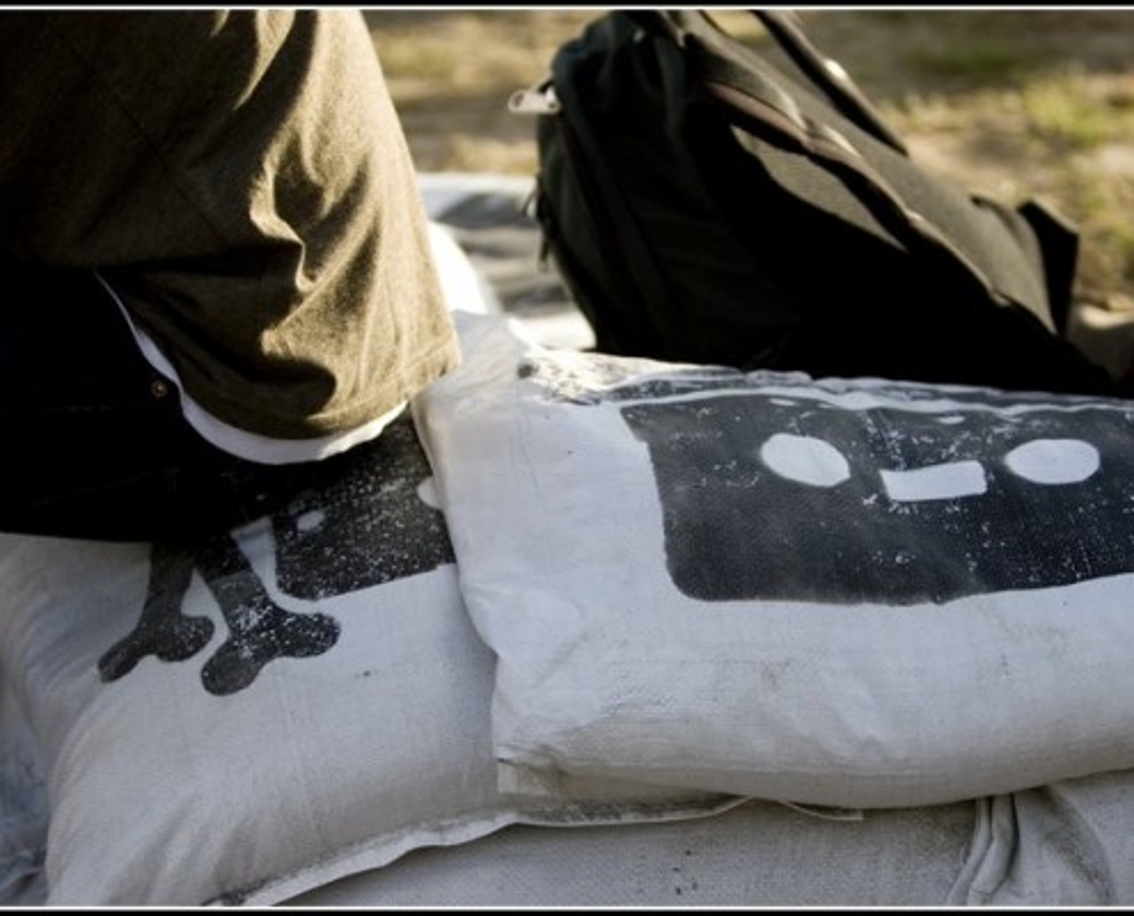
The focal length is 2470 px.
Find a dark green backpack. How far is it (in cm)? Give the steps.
Pixel: (780, 220)
Opposite edges: (514, 101), (1109, 381)
Size in pixels = sqrt((1109 - 514)^2 + (381 - 101)^2) = 658 px
Actual size: about 43.0 cm
Depth = focal length * actual size / size in pixels = 2470 * 43.0 / 658 = 161.4 cm
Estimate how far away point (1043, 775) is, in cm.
130.1
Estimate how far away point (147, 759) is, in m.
1.29
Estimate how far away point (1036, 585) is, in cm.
131.5
